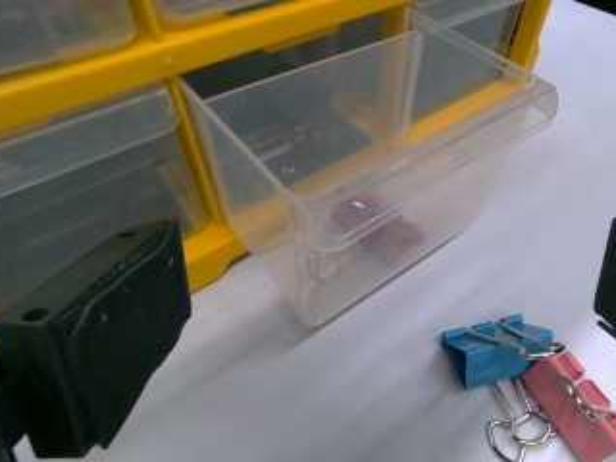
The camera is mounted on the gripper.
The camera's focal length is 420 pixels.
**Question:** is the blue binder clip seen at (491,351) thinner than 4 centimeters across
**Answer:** Yes.

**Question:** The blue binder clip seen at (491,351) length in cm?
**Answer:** Around 4.4 centimeters long.

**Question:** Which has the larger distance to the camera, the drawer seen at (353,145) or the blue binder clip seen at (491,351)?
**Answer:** The drawer is further.

